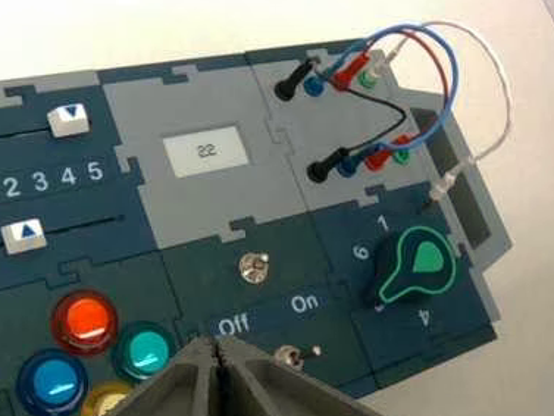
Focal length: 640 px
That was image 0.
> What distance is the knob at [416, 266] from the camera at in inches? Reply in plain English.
15.1 inches.
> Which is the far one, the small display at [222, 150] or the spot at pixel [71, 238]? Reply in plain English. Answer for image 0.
The small display at [222, 150] is deeper.
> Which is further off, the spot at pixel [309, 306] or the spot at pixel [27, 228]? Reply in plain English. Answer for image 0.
That's the spot at pixel [309, 306].
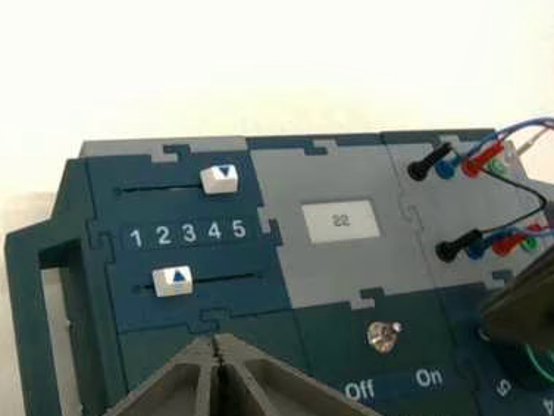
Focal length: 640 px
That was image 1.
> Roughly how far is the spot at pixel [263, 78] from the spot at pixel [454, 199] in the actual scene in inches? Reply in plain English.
Close to 7.3 inches.
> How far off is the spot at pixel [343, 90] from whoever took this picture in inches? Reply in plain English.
Roughly 22.2 inches.
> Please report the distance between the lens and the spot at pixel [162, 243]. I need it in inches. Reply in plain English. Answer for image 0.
Somewhere near 13.2 inches.
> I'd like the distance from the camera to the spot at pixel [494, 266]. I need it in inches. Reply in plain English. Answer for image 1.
I'd estimate 17.0 inches.
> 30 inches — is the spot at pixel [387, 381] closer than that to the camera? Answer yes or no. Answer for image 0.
Yes.
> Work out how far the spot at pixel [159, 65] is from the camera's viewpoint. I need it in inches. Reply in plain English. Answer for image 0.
Roughly 14.8 inches.
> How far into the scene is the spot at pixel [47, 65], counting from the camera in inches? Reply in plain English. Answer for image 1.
I'd estimate 17.8 inches.
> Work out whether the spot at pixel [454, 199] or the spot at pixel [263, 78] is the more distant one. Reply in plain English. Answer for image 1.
The spot at pixel [263, 78].
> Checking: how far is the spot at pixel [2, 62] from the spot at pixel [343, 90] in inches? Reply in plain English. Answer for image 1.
About 11.0 inches apart.
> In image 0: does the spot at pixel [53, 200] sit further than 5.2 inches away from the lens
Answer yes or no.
Yes.
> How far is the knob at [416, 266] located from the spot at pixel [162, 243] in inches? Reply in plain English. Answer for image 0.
I get 5.9 inches.
